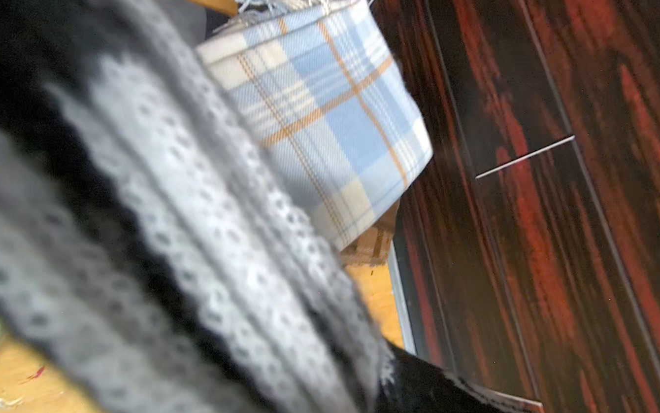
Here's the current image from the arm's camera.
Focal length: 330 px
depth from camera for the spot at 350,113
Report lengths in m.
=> 0.352 metres.
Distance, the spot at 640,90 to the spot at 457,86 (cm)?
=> 17.6 centimetres.
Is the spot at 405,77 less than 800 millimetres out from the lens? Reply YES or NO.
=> YES.
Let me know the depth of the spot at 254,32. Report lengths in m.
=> 0.303 metres.
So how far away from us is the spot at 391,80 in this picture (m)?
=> 0.388 metres.
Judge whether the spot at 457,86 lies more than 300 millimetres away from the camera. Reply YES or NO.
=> YES.
